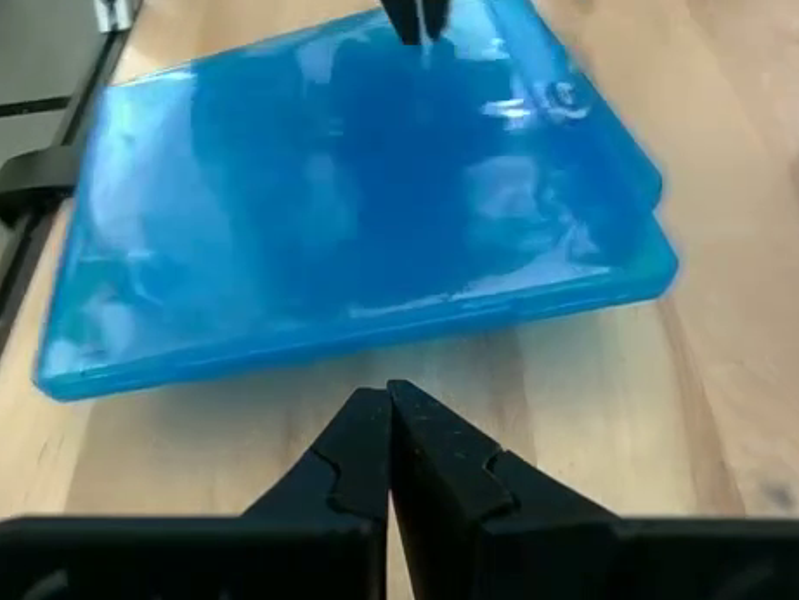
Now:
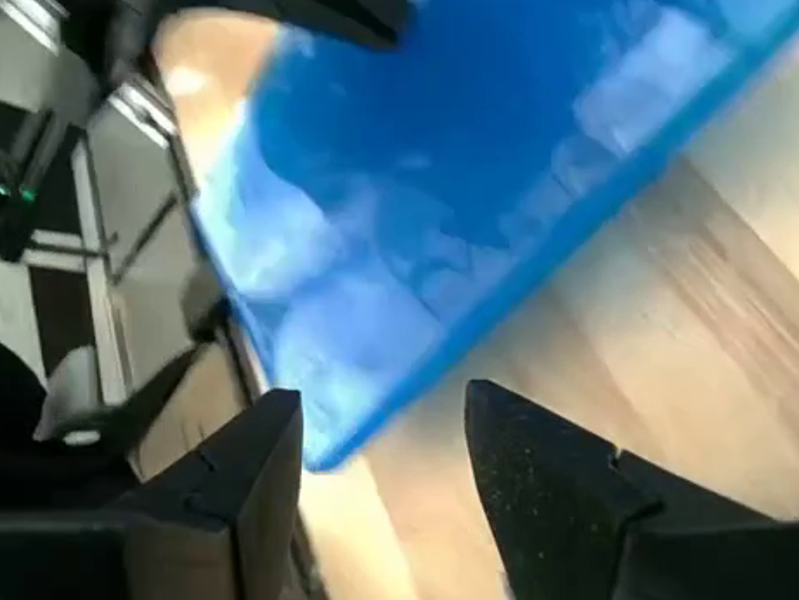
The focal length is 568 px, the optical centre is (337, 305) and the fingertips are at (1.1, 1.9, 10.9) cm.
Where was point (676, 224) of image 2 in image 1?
[484, 377]
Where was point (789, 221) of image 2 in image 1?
[555, 426]
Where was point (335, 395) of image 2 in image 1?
[119, 334]
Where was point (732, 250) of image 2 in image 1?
[508, 422]
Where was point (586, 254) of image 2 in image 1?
[407, 356]
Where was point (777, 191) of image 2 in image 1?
[559, 400]
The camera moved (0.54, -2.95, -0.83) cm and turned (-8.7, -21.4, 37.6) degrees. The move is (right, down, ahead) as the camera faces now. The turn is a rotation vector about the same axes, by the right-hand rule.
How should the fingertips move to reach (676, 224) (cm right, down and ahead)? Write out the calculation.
Match in image 1: (484, 377)
Lens distortion: small
Corrected for the turn = (484, 377) rotated by (8.7, 21.4, -37.6) degrees = (721, 98)
Parallax in y = 98 − 224 = -126 px
Pixels from centre = 98 − 305 = -207 px
Depth = (focal length × move down − pixels from centre × move ahead) ÷ parallax = (568 × (-2.95) − (-207) × (-0.83)) ÷ (-126) = (-1675.6 − 171.81) ÷ (-126) = -1847.41 ÷ (-126) = 14.7 cm
Right of the camera = (x − centre x) × depth ÷ focal length = (676 − 337) × 14.7 ÷ 568 = 8.8 cm
Down from the camera = (y − centre y) × depth ÷ focal length = (224 − 305) × 14.7 ÷ 568 = -2.1 cm
From the fingertips = (right, down, depth) − fingertips = (8.8, -2.1, 14.7) − (1.1, 1.9, 10.9) = (7.7, -4.0, 3.8) cm
Between the fingers? no
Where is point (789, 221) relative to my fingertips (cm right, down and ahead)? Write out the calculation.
Match in image 1: (555, 426)
Lens distortion: small
Corrected for the turn = (555, 426) rotated by (8.7, 21.4, -37.6) degrees = (849, 83)
Parallax in y = 83 − 221 = -138 px
Pixels from centre = 83 − 305 = -222 px
Depth = (focal length × move down − pixels from centre × move ahead) ÷ parallax = (568 × (-2.95) − (-222) × (-0.83)) ÷ (-138) = (-1675.6 − 184.26) ÷ (-138) = -1859.86 ÷ (-138) = 13.5 cm
Right of the camera ≈ 10.9 cm
Down from the camera ≈ -2.0 cm
From the fingertips = (right, down, depth) − fingertips = (10.9, -2.0, 13.5) − (1.1, 1.9, 10.9) = (9.8, -3.9, 2.6) cm
Between the fingers? no
